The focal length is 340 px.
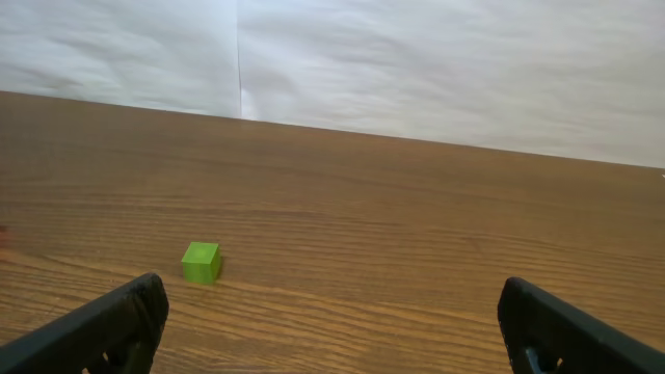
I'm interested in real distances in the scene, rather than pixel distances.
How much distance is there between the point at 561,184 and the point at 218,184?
1.699ft

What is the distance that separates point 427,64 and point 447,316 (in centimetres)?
40.9

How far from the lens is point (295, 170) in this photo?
50.0 centimetres

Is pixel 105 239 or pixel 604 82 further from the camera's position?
pixel 604 82

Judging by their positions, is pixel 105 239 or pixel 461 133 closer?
pixel 105 239

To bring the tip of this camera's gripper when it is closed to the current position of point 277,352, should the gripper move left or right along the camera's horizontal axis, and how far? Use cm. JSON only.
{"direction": "left", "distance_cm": 4.2}

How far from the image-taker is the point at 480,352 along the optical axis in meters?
0.28

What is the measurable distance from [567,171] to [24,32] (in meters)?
0.98

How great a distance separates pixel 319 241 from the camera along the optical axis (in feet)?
1.23

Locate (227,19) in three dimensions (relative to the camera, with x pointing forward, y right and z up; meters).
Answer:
(0.554, -0.170, 0.281)

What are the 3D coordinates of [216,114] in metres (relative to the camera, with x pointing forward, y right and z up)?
(0.647, -0.218, 0.145)

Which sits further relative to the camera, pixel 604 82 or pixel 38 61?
pixel 38 61

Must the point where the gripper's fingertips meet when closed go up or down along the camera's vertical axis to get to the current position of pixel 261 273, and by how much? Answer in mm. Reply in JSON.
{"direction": "down", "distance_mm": 50}

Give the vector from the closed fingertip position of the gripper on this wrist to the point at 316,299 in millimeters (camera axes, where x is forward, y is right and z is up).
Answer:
(210, -14, -69)

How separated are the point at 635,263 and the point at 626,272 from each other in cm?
2.8

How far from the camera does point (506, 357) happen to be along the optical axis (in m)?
0.28

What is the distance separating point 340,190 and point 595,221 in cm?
34.4

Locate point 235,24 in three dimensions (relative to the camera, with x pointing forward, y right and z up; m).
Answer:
(0.556, -0.157, 0.273)

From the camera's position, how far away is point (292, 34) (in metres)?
0.56

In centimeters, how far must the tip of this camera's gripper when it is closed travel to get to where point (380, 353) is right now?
20.2

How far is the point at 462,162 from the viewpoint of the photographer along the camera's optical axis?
22.26 inches

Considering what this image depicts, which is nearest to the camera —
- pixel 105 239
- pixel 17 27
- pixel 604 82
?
pixel 105 239

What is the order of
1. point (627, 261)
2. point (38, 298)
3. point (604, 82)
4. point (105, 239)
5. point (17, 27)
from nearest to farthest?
point (38, 298)
point (105, 239)
point (627, 261)
point (604, 82)
point (17, 27)

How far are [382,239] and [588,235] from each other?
0.880 feet

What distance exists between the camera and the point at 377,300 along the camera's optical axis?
315 millimetres

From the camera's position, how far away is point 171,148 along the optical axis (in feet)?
1.73

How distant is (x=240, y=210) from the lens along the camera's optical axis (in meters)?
0.41
